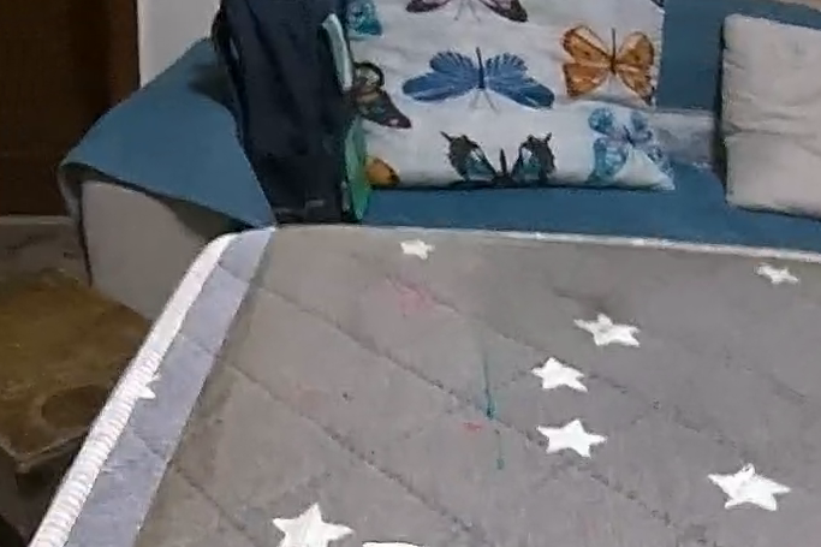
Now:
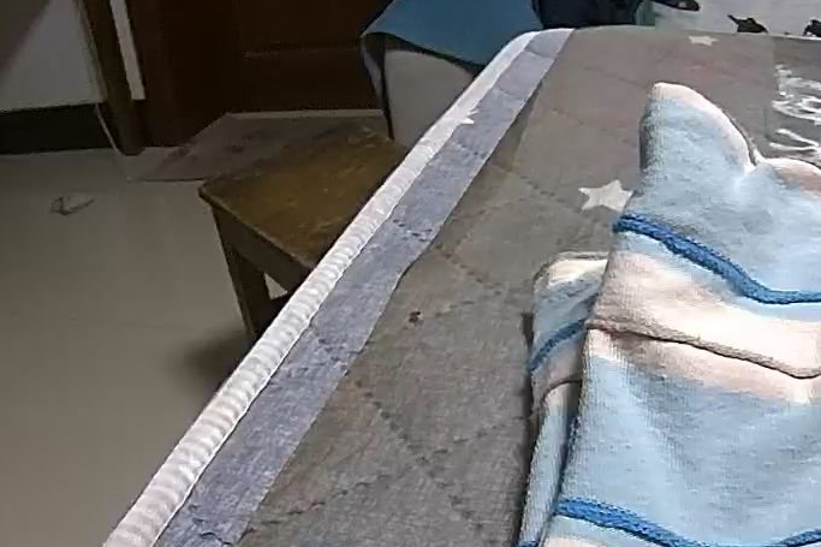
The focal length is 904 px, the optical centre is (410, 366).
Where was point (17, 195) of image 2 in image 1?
out of view
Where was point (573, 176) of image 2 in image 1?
[266, 494]
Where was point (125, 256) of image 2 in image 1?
out of view
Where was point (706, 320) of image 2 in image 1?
out of view
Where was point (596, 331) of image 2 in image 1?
out of view
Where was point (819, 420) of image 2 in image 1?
out of view
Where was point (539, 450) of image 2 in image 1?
out of view
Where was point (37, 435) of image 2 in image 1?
out of view
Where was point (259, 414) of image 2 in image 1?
out of view
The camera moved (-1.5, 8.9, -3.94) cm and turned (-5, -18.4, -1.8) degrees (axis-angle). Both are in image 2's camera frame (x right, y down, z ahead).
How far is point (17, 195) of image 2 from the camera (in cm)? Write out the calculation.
Same point in image 1: out of view, so can't triangulate
Depth ≈ 229.2 cm
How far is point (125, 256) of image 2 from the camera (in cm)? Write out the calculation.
Same point in image 1: out of view, so can't triangulate
Depth ≈ 187.8 cm
